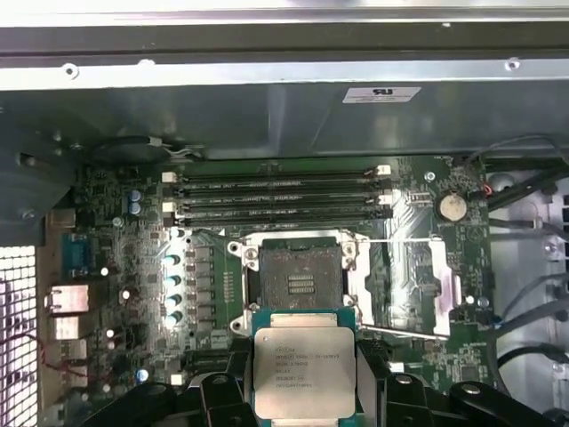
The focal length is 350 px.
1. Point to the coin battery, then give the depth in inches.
x=452, y=207, 10.1 in
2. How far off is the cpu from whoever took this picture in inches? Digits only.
5.6
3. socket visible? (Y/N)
Y
